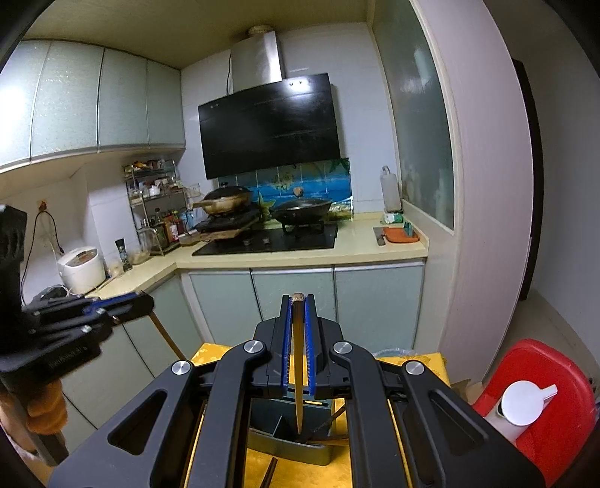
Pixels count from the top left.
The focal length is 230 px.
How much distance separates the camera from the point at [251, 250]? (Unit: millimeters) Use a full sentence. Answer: The estimated depth of the point at [251, 250] from the camera is 1083 mm.
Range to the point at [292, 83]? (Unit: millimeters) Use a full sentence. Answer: The camera is separated from the point at [292, 83] by 1078 mm.
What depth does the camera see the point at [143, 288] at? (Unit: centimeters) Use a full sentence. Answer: The range from the camera to the point at [143, 288] is 85.9 cm.
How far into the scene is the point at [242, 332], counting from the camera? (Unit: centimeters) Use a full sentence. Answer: The estimated depth of the point at [242, 332] from the camera is 116.1 cm.
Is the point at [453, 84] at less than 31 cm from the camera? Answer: No.
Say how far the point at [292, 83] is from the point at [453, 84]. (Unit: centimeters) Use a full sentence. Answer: In the real scene, the point at [292, 83] and the point at [453, 84] are separated by 95.5 cm, point to point.
